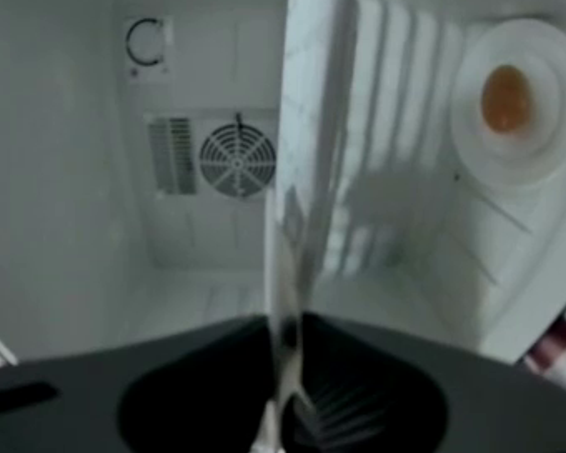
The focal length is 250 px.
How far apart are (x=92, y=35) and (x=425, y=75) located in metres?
0.328

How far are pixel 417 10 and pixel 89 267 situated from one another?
1.323ft

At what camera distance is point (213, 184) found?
0.873ft

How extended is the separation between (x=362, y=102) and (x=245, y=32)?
5.34 inches

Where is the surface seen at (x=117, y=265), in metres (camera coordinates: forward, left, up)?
(0.248, 0.183, -0.047)

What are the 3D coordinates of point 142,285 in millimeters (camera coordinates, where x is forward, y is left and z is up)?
(303, 183, -81)

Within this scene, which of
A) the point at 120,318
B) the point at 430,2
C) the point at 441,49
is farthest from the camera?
the point at 120,318

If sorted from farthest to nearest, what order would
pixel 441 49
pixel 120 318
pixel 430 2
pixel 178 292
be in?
pixel 178 292 → pixel 120 318 → pixel 441 49 → pixel 430 2

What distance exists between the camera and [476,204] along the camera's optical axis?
22.3cm

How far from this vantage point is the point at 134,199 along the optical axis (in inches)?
10.61

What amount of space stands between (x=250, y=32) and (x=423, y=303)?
37.3cm

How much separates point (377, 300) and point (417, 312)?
5.5cm

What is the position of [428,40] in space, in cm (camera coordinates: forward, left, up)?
(19.5, -15.3, 18.9)

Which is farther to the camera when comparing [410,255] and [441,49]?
[410,255]

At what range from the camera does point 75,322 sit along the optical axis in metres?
0.179

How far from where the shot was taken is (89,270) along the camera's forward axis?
19.9 cm

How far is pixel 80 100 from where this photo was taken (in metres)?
0.158

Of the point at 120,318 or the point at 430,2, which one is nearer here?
the point at 430,2

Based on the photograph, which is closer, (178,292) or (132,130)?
(132,130)

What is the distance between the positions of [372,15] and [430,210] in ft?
0.786

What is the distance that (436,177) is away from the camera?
27.7cm

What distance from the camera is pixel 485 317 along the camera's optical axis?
0.212 metres

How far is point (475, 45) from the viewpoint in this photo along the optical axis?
0.173m
